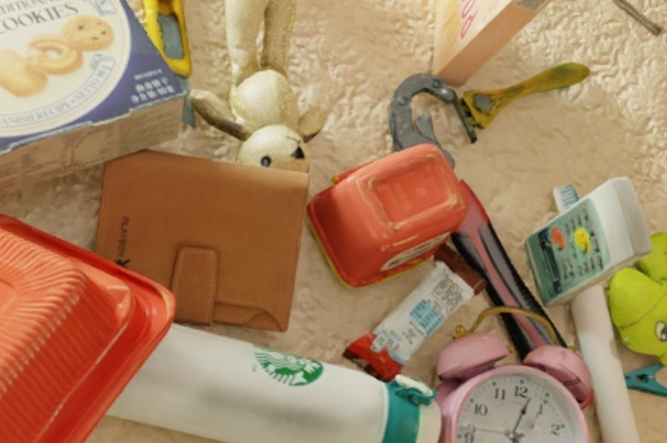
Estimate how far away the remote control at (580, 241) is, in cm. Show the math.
Opposite edges: (532, 280), (642, 207)
True size parallel to the image plane ~ 9.2 cm
Apparent size = sqrt((642 - 532)**2 + (280 - 207)**2) = 132 px
Focal length ~ 1390 px
Depth = focal length * true size / apparent size = 1390 * 9.2 / 132 = 96.9 cm
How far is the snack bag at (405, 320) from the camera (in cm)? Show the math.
Opposite edges: (465, 262), (364, 370)
True size parallel to the image plane ~ 10.1 cm
Apparent size = sqrt((465 - 364)**2 + (370 - 262)**2) = 148 px
Depth = focal length * true size / apparent size = 1390 * 10.1 / 148 = 94.9 cm
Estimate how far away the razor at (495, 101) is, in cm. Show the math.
Opposite edges: (465, 125), (579, 62)
True size parallel to the image plane ~ 9.9 cm
Apparent size = sqrt((579 - 465)**2 + (125 - 62)**2) = 130 px
Depth = focal length * true size / apparent size = 1390 * 9.9 / 130 = 105.9 cm
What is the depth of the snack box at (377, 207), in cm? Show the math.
Opposite edges: (321, 249), (459, 179)
True size parallel to the image plane ~ 10.5 cm
Apparent size = sqrt((459 - 321)**2 + (249 - 179)**2) = 155 px
Depth = focal length * true size / apparent size = 1390 * 10.5 / 155 = 94.2 cm
